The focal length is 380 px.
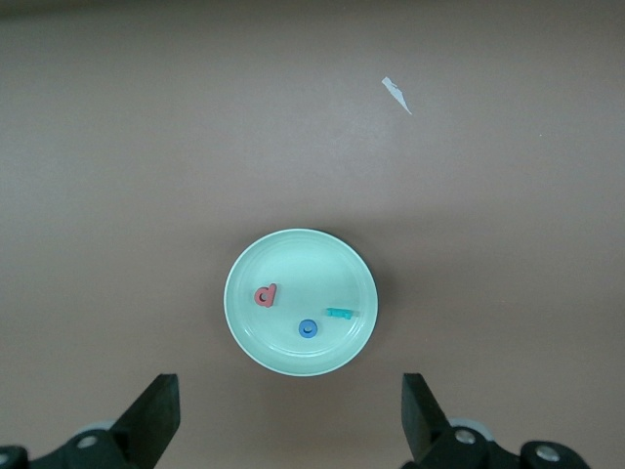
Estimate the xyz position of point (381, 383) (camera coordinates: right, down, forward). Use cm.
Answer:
(9.1, 20.0, 52.1)

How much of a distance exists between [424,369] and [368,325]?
10.7 centimetres

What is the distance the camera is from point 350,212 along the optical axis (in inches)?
19.21

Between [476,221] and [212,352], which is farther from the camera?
[212,352]

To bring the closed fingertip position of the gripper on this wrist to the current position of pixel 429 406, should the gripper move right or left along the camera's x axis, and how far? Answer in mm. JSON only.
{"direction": "right", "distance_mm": 47}

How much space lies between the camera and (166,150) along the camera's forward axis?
48.8 centimetres

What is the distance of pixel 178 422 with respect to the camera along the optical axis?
15.0 cm

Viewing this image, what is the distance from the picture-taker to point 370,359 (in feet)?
1.696

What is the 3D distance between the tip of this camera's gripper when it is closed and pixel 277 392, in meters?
0.403

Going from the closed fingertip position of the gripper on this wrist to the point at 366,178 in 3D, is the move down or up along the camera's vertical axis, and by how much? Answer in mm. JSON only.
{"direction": "up", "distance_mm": 139}

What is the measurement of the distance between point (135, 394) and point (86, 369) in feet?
0.260

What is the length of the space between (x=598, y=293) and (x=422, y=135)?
307 millimetres

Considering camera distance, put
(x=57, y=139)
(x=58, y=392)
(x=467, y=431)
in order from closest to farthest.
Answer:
1. (x=467, y=431)
2. (x=57, y=139)
3. (x=58, y=392)

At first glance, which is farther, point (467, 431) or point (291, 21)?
point (291, 21)

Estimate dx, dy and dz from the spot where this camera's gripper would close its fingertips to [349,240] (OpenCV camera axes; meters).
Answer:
(0.054, -0.060, 0.329)

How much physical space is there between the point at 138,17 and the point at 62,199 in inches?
10.10

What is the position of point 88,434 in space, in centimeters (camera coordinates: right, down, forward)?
(-6.4, 5.5, 10.6)

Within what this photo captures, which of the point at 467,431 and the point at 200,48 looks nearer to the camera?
the point at 467,431

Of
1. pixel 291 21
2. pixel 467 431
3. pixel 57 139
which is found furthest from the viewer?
pixel 57 139

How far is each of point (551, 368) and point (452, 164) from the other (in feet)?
1.005

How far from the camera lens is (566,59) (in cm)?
44.3

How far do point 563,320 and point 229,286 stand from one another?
1.445 feet

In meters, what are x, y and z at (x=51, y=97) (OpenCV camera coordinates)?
(-0.342, -0.183, 0.486)

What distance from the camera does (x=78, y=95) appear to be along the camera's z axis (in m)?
0.483

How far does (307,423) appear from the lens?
0.538 metres

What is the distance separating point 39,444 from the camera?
56.8 centimetres

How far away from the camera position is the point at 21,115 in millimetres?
492
